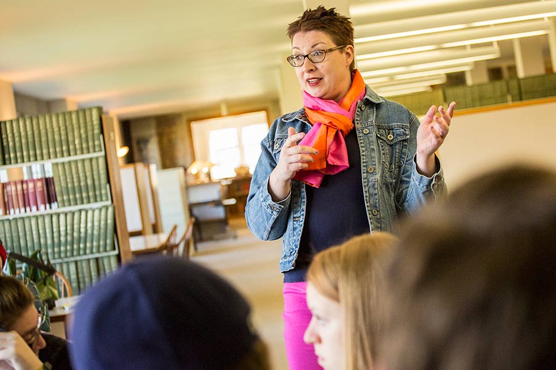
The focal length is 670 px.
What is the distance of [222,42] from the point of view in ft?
30.4

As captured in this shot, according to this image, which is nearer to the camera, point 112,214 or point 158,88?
point 112,214

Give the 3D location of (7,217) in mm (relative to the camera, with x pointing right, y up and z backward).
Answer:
(-2474, -302, -6164)

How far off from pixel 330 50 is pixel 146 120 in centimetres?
1691

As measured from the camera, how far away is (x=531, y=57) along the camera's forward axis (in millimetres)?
13648

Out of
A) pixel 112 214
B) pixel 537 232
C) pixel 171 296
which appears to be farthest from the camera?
pixel 112 214

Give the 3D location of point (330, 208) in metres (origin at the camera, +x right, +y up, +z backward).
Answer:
(0.14, -0.06, -1.79)

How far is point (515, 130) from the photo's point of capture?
6.16 m

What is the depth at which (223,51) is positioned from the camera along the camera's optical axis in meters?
9.99

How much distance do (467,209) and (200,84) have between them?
1321 centimetres

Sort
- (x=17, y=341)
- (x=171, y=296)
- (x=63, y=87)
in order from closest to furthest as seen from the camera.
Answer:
(x=171, y=296) < (x=17, y=341) < (x=63, y=87)

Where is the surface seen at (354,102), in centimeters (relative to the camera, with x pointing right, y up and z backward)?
(22, 23, -189)

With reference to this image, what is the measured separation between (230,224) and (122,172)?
7345mm

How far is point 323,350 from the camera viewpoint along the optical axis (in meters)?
0.94

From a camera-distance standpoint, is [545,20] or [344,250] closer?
[344,250]

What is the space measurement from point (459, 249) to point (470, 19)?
23.1 ft

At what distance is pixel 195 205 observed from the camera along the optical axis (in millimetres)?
14273

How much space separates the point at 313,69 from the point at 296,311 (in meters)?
0.66

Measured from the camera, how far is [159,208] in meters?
12.5

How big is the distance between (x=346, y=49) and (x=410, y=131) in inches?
11.6

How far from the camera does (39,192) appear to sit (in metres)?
6.14

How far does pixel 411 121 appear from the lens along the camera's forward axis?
6.18 feet

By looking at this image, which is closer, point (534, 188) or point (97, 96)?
point (534, 188)
